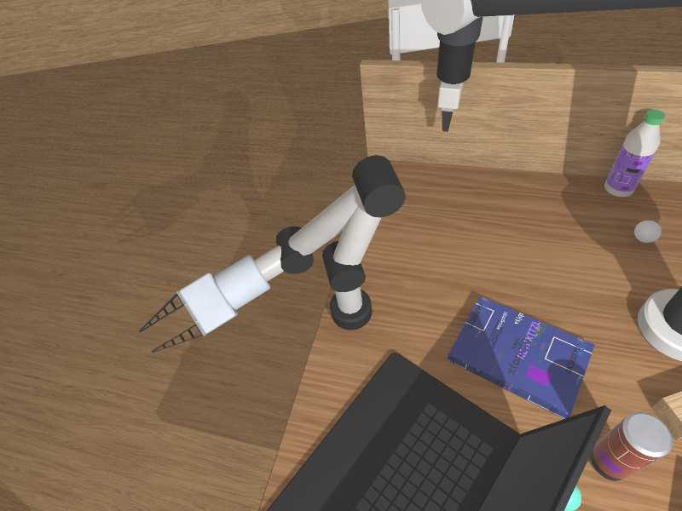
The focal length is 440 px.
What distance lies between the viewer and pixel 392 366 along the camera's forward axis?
75.1 cm

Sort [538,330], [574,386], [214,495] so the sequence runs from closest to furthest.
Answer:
[574,386], [538,330], [214,495]

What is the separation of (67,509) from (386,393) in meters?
1.264

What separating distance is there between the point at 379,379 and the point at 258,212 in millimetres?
1497

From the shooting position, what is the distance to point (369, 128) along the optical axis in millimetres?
1041

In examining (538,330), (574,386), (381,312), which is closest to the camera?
(574,386)

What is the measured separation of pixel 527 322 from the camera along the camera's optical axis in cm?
76.3

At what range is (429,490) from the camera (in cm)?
62.9

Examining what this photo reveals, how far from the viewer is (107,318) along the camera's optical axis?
182.0cm

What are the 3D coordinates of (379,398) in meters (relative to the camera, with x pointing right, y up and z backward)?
(0.063, -0.231, -0.720)

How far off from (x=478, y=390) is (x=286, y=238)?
40.8 cm

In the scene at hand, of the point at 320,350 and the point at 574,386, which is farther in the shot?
the point at 320,350

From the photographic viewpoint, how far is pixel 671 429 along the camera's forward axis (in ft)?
2.121

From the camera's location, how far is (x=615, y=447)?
0.562m

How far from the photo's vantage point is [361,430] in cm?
69.1

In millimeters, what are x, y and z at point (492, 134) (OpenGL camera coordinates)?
(331, 264, -973)

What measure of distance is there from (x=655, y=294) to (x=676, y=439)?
0.772 feet

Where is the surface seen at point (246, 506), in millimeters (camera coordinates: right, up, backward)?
(-281, -750, -1327)

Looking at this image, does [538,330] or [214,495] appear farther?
[214,495]

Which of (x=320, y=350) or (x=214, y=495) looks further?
(x=214, y=495)

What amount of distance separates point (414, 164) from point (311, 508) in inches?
30.15

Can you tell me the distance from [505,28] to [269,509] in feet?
5.186

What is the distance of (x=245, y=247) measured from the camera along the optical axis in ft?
6.482
